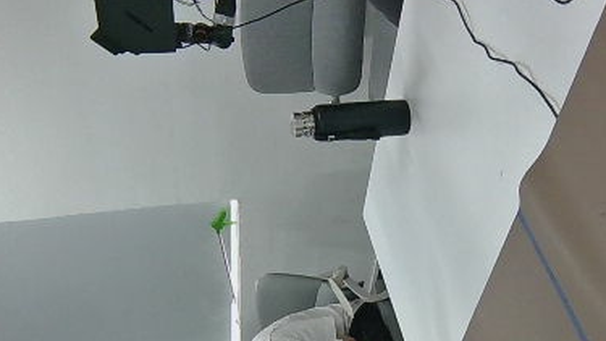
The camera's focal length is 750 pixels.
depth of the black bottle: 140.9 cm
